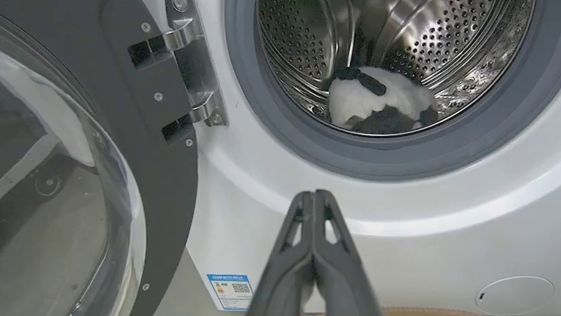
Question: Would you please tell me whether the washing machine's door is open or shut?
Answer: It is open.

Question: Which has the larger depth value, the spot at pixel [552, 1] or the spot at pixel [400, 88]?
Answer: The spot at pixel [400, 88].

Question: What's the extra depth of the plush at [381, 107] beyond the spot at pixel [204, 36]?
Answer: 160 mm.

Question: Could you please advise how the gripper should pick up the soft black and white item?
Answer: Close the jaws gently around a soft part of it and lift it clear of the rim.

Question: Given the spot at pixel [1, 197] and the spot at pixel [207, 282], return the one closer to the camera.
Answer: The spot at pixel [1, 197].

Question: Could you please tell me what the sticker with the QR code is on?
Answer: The sticker is on the white front of the washing machine.

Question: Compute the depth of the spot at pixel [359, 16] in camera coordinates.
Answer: 620 mm.

